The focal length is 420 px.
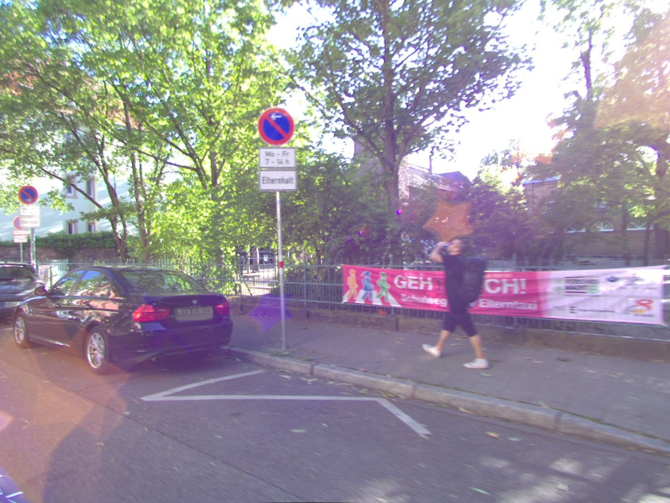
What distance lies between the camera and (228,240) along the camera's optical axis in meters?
10.8

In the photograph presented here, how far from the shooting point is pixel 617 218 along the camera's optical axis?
6.38 meters

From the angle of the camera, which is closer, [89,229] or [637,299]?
[637,299]

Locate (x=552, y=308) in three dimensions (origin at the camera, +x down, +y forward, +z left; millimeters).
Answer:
(794, 6154, -3094)

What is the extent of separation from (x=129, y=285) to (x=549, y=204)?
6.89 m

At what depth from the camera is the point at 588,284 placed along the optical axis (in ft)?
19.4

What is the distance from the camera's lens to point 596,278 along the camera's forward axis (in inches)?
231

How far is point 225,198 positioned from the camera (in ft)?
31.7

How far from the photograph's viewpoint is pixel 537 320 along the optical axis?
663 centimetres

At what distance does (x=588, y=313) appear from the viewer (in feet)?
19.3

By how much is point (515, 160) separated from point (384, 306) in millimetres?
70044

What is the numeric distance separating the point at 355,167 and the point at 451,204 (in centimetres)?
295

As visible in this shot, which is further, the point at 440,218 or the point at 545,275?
the point at 440,218

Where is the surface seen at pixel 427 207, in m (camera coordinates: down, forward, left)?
(-0.77, 7.65, -1.66)

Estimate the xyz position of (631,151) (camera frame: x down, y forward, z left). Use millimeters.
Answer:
(-1691, 7618, -5170)

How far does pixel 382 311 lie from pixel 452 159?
493 cm

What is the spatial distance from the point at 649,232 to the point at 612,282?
141 inches

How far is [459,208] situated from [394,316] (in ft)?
7.06

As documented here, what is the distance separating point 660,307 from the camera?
546 centimetres

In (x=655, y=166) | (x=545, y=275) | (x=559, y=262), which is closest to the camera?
(x=545, y=275)

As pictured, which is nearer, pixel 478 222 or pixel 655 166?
pixel 478 222

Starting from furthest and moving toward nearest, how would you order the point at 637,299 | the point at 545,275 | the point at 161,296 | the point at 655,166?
the point at 655,166, the point at 545,275, the point at 637,299, the point at 161,296

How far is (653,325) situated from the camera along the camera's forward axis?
18.2 feet
